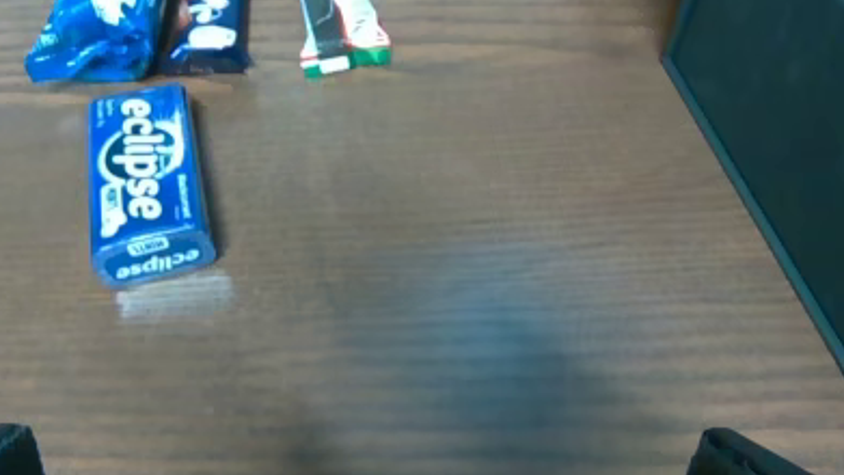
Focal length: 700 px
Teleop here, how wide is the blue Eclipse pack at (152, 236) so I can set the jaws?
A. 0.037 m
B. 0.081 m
A.
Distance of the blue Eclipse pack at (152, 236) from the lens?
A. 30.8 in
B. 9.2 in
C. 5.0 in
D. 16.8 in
B.
